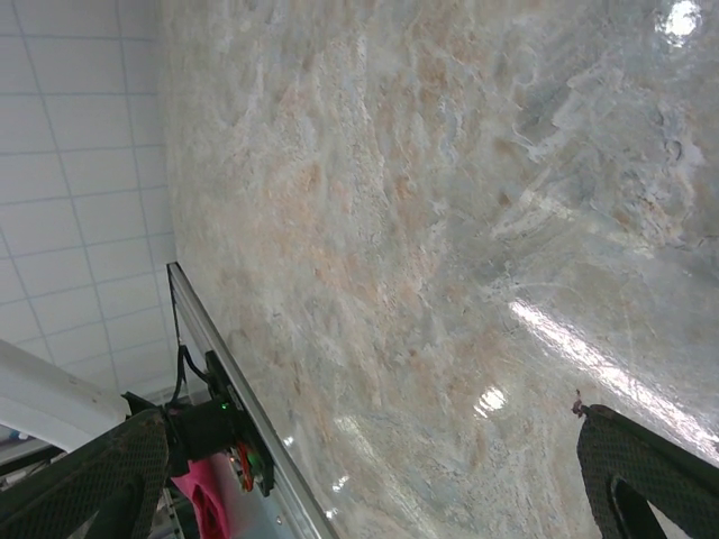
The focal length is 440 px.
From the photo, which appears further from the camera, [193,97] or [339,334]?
[193,97]

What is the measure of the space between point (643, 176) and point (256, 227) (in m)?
0.287

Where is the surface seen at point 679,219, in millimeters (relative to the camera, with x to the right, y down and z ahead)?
(78, -13, 108)

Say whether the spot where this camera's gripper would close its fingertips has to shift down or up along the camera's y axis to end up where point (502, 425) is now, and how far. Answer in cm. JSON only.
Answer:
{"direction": "down", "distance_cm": 2.6}

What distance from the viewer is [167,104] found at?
20.11 inches

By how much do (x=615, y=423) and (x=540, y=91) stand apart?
0.096 m

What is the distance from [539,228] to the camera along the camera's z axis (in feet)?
0.464

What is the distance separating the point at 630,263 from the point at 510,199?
43mm

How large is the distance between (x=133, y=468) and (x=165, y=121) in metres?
0.548

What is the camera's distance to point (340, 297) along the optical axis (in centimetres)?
26.1

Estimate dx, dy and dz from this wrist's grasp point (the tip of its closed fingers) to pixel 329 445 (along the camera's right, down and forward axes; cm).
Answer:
(-2.8, 9.5, 23.3)

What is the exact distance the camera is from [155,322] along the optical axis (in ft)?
2.546

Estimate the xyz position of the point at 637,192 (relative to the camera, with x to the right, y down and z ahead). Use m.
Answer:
(0.072, -0.021, 0.115)

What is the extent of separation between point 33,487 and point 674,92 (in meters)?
0.146

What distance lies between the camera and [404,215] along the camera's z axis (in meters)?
0.196

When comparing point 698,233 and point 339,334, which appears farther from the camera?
point 339,334

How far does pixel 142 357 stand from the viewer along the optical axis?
79.5 centimetres

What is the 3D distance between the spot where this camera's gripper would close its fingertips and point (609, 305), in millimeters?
81

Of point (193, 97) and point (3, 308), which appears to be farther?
point (3, 308)

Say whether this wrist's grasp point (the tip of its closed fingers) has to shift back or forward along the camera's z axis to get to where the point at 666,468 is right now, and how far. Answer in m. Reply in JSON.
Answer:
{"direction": "back", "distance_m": 0.028}

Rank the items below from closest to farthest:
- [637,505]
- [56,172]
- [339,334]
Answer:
[637,505], [339,334], [56,172]

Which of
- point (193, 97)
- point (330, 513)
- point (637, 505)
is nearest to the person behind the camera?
point (637, 505)

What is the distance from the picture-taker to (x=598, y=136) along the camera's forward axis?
120 mm

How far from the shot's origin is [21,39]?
498 millimetres

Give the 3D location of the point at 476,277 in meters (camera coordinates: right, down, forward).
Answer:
(0.043, 0.003, 0.169)

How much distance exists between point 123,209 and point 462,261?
62.5cm

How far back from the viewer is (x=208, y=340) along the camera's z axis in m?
0.597
